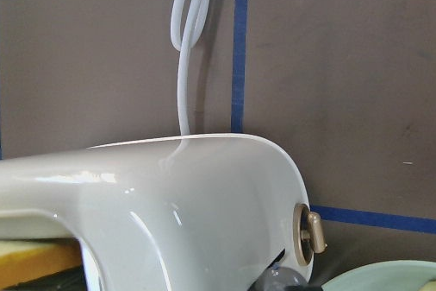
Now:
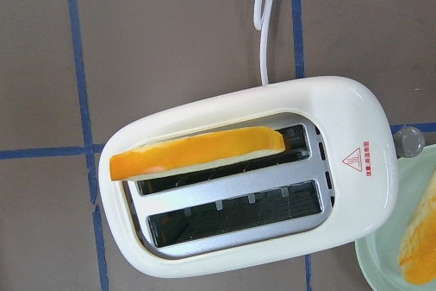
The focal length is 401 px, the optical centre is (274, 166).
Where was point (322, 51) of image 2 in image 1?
[270, 88]
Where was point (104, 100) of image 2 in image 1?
[17, 120]
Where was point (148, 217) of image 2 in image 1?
out of view
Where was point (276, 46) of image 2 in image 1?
[209, 74]
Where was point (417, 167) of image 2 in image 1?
[389, 283]
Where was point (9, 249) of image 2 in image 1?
out of view
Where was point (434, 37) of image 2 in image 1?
out of view
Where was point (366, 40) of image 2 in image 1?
[335, 78]
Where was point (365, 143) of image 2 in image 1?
out of view
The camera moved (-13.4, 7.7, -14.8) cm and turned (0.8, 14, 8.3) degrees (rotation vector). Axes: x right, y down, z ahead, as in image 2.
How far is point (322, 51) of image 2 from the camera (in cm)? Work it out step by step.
Match in image 1: (270, 88)
Lens distortion: small
Without the rotation = (270, 88) rotated by (-0.8, -14, -8.3) degrees = (159, 100)
Disparity in x = 159 - 322 = -163 px
Pixels from centre = 159 - 274 = -115 px
Depth = (focal length * move right - pixels from centre * move ahead) / disparity = (401 * (-13.4) - (-115) * (-14.8)) / (-163) = (-5373.4 - 1702) / (-163) = -7075.4 / (-163) = 43.4 cm
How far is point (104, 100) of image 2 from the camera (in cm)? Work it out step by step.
Match in image 1: (17, 120)
Lens distortion: small
Without the rotation = (17, 120) rotated by (-0.8, -14, -8.3) degrees = (-155, 170)
Disparity in x = -155 - 104 = -259 px
Pixels from centre = -155 - 274 = -429 px
Depth = (focal length * move right - pixels from centre * move ahead) / disparity = (401 * (-13.4) - (-429) * (-14.8)) / (-259) = (-5373.4 - 6349.2) / (-259) = -11722.6 / (-259) = 45.3 cm
